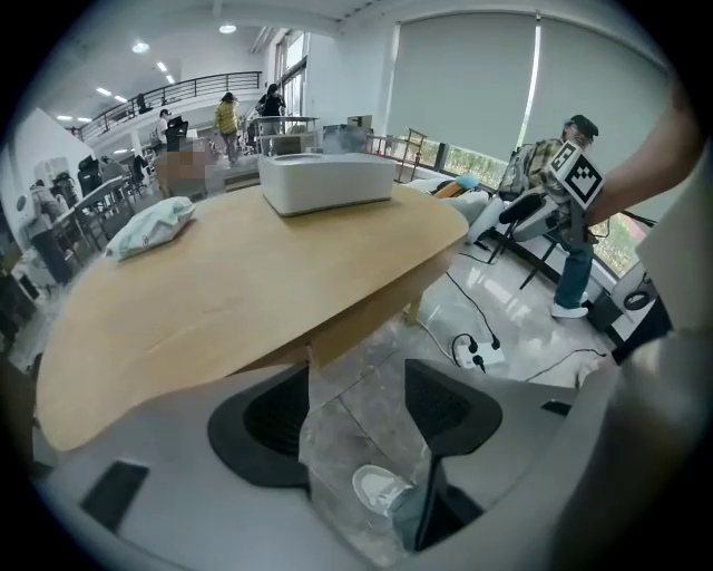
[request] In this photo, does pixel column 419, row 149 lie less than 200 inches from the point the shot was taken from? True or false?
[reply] True.
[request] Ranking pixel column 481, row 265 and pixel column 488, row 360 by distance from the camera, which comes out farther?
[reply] I think pixel column 481, row 265.
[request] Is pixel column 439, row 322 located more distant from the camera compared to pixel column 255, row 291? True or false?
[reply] True.
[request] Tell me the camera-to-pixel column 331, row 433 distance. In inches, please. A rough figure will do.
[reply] Its depth is about 15 inches.
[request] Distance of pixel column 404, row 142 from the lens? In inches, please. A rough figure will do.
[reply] The depth is 62 inches.
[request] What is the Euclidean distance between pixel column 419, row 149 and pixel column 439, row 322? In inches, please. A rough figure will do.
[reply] About 82 inches, straight-line.
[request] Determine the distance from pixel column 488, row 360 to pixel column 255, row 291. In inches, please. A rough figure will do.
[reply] Looks like 31 inches.
